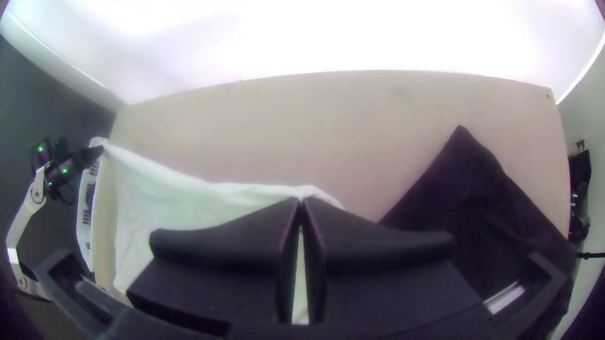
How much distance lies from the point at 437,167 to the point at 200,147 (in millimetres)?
363

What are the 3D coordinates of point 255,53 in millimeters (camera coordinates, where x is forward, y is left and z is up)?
(453, 108, 207)

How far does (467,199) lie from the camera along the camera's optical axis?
16.7cm

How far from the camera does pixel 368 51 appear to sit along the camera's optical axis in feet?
1.27

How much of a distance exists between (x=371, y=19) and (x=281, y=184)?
30.8cm

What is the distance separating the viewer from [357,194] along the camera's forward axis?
247mm

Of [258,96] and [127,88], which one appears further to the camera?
[127,88]

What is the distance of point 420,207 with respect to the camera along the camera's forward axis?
0.19 m

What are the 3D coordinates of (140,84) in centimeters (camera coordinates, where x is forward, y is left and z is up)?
(65.6, 64.6, 23.8)

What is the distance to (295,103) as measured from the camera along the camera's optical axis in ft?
1.04

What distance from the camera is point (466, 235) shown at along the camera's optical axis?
0.522ft

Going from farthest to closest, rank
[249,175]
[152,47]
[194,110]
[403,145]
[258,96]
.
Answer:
1. [152,47]
2. [194,110]
3. [258,96]
4. [249,175]
5. [403,145]

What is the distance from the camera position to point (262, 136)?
31.9 cm

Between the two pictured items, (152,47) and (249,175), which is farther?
(152,47)

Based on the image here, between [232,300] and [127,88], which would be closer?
[232,300]

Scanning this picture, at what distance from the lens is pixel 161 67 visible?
0.54 m

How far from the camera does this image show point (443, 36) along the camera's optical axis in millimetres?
296

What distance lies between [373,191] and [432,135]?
104mm

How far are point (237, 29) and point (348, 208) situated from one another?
396 millimetres

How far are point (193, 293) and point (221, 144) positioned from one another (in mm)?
333

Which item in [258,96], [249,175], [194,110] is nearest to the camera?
[249,175]

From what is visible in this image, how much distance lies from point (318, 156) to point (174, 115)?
34.7 centimetres

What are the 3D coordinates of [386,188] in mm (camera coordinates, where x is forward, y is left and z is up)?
(237, -98, -52)
